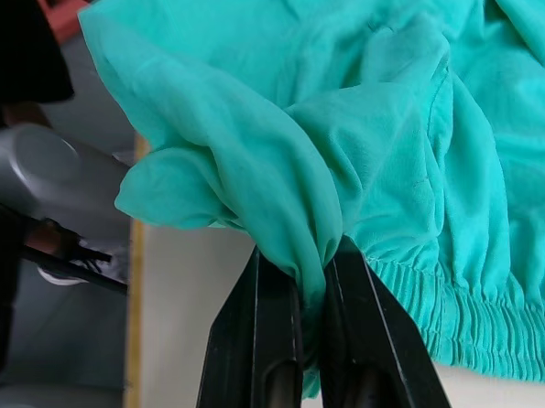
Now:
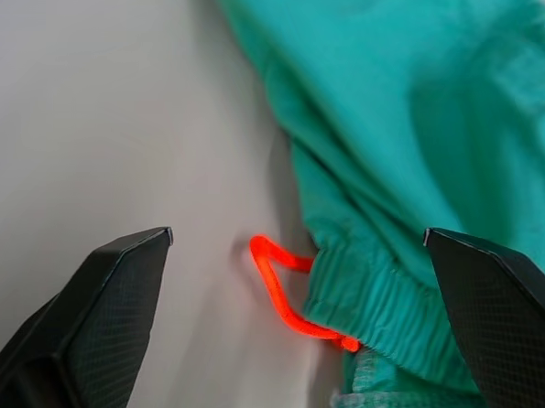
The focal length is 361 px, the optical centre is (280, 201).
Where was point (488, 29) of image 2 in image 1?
out of view
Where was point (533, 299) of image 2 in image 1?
on the gripper
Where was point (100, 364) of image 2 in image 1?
on the gripper
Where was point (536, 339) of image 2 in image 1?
on the gripper
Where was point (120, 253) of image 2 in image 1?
on the gripper
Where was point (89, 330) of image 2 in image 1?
on the gripper
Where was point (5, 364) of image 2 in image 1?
on the gripper
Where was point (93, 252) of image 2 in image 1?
on the gripper
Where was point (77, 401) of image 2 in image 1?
on the gripper
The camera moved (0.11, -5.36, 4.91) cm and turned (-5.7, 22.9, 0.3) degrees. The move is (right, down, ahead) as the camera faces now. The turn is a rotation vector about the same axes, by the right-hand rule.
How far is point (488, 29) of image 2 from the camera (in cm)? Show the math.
Same point in image 1: out of view, so can't triangulate
Estimated depth ≈ 21.4 cm
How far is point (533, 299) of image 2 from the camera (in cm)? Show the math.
Same point in image 1: it moves with the camera, so can't triangulate
Estimated depth ≈ 6.1 cm
